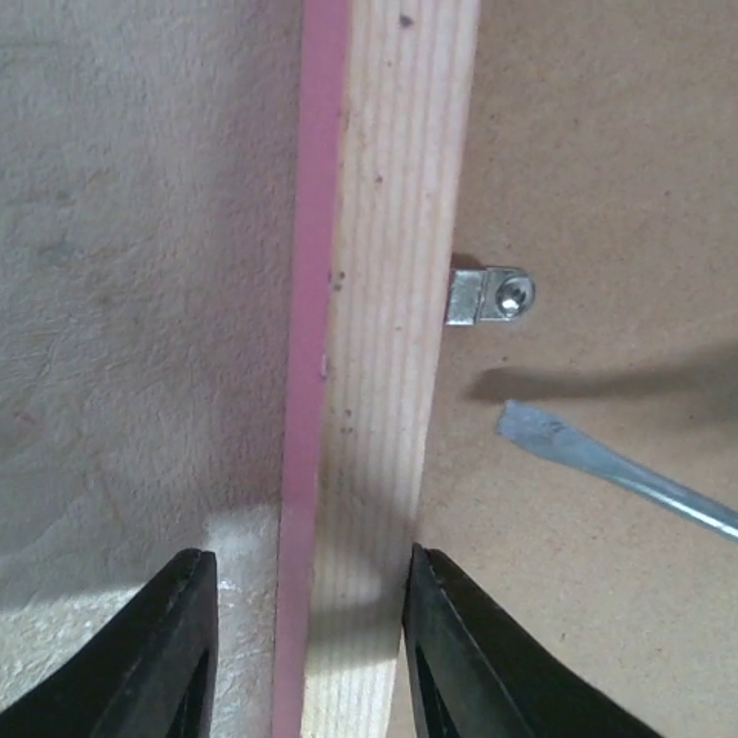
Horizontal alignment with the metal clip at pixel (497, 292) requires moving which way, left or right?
Should be right.
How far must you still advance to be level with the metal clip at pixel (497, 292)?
About 0.5 in.
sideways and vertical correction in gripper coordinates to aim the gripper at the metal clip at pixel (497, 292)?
It's 1.1 in right and 1.7 in up in the gripper's frame.
